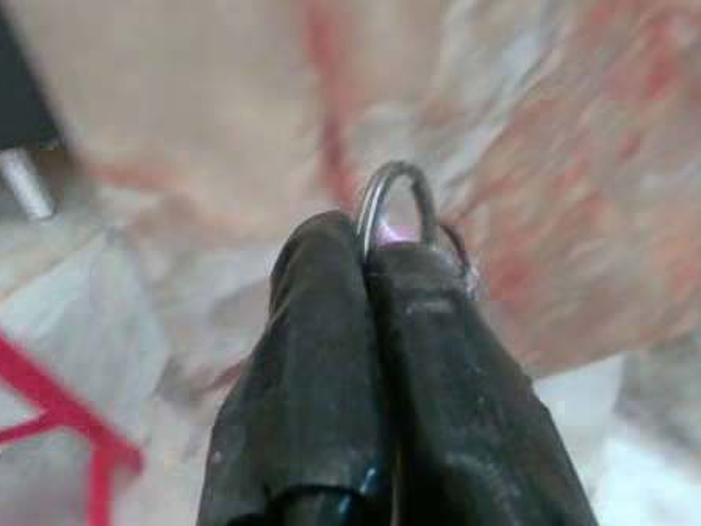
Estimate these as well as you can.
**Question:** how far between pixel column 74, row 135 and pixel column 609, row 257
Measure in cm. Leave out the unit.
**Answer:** 38.1

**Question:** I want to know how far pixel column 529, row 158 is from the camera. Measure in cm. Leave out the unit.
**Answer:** 39.6

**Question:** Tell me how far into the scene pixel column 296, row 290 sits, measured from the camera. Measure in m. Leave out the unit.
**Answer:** 0.070

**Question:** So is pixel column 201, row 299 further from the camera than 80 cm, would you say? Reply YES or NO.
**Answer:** NO.

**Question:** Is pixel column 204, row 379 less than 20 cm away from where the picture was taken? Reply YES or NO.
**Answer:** NO.

